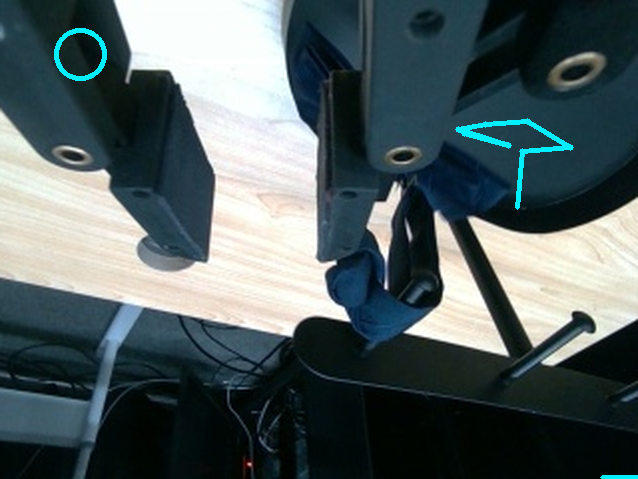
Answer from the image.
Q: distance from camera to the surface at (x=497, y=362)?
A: 7.2 inches
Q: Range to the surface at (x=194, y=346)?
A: 65.1 inches
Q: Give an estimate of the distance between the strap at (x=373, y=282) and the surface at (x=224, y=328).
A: 60.0 inches
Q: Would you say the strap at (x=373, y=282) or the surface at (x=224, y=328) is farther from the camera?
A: The surface at (x=224, y=328)
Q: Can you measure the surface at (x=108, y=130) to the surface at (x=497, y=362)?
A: 6.8 inches
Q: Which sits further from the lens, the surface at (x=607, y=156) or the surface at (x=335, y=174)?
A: The surface at (x=607, y=156)
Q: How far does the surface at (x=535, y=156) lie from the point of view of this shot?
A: 13.0 inches
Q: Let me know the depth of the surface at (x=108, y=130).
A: 2.7 inches
